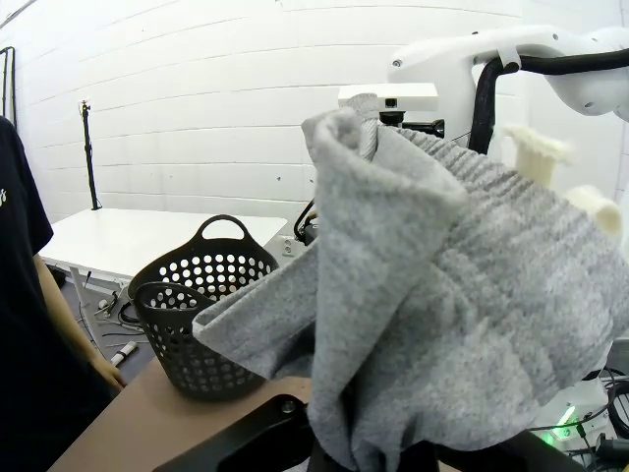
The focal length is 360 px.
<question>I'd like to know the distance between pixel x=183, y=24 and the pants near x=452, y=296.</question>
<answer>It's about 2.13 metres.</answer>
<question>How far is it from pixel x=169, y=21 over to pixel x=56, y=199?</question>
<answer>That's roughly 1.69 metres.</answer>
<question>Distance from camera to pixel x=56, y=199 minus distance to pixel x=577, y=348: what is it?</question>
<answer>Just about 2.26 metres.</answer>
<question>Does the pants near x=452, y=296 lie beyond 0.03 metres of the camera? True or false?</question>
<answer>true</answer>
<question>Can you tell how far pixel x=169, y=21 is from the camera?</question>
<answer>1.64 metres, roughly.</answer>
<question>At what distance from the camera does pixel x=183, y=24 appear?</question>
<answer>Approximately 1.64 metres.</answer>
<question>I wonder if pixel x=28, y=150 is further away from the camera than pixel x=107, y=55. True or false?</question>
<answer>true</answer>
